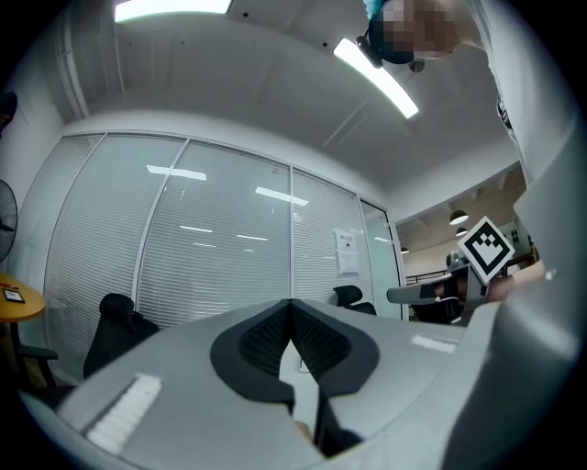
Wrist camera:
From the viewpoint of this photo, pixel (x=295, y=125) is 6.2ft away.
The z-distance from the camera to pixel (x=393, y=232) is 7.3ft.
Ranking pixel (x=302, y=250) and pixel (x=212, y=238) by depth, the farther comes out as pixel (x=302, y=250).
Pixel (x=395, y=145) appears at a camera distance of 6.9ft.
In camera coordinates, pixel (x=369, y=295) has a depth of 4.6ft.
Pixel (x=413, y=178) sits 6.9ft from the camera.
